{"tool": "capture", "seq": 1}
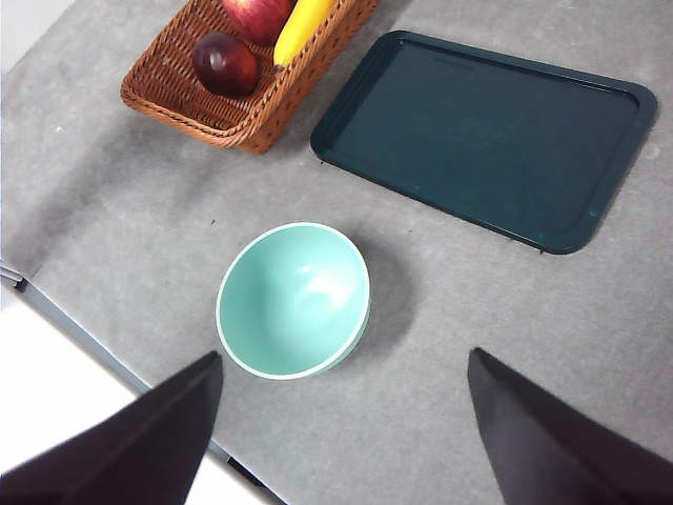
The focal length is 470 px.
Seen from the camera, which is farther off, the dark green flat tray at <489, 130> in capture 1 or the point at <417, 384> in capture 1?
the dark green flat tray at <489, 130> in capture 1
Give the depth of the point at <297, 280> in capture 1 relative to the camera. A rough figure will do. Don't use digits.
thirty-nine centimetres
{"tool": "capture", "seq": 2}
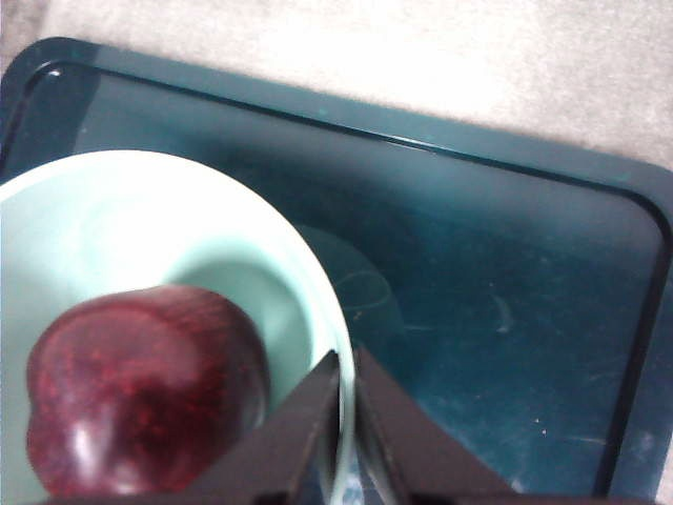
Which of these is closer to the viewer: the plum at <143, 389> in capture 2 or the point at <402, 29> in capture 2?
the plum at <143, 389> in capture 2
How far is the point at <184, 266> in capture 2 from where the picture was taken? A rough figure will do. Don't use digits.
fourteen centimetres
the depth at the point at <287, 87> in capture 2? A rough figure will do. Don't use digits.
seventeen centimetres
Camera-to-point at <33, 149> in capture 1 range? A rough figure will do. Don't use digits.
sixty centimetres
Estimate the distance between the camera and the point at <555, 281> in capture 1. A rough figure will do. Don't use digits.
thirty-five centimetres
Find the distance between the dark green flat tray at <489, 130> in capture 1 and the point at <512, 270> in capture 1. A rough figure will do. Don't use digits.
thirteen centimetres
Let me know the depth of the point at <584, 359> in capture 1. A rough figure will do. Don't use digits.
thirty-two centimetres
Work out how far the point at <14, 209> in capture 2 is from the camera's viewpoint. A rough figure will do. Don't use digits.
eleven centimetres
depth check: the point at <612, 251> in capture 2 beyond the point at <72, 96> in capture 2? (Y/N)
N
